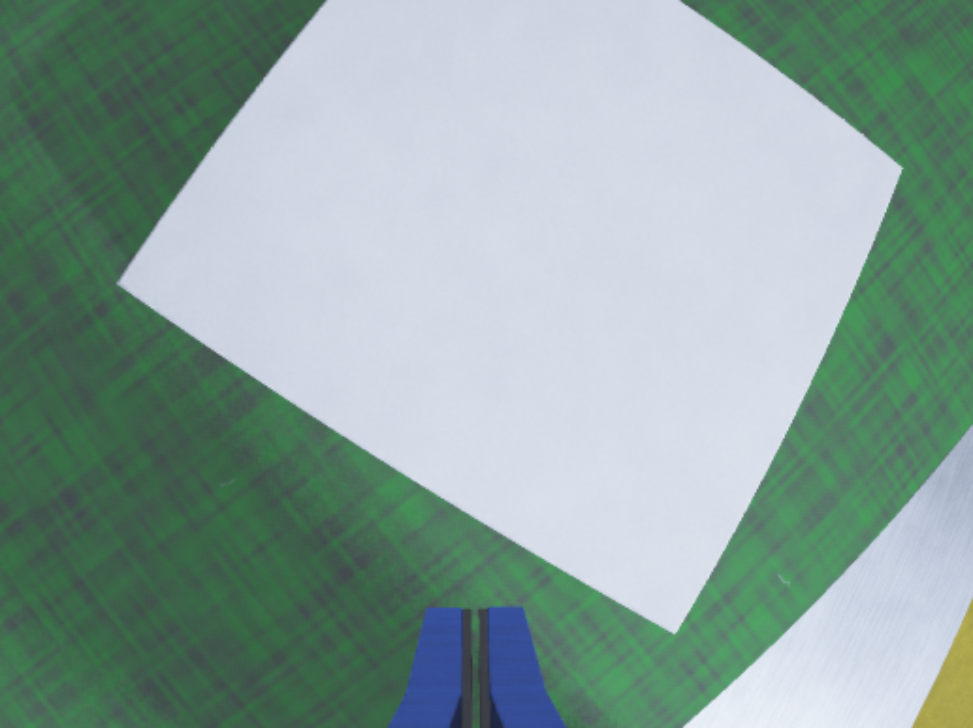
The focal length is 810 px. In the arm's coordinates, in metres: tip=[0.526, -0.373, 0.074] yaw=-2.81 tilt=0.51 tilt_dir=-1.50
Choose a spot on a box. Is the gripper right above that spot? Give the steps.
Box: at (529, 241)
Spot straight below the gripper: (408, 521)
Gap right in the picture ≈ 0.028 m
Gap up in the picture ≈ 0.078 m
Picture right, in the arm's axes = (cos(yaw), sin(yaw)) = (cos(-2.81), sin(-2.81)) = (-0.946, -0.326)
Picture up, in the arm's axes = (-sin(yaw), cos(yaw)) = (0.326, -0.946)
Move = gap right * picture right + gap up * picture up = 0.028 * (-0.946, -0.326) + 0.078 * (0.326, -0.946) = (-0.001, -0.083) m
New position = tip + move = (0.526, -0.373) + (-0.001, -0.083) = (0.525, -0.456) m
Distance to move = sqrt((-0.001)^2 + (-0.083)^2) = 0.083 m
Lined up (within 0.02 m)? 0.083 >= 0.02, so no
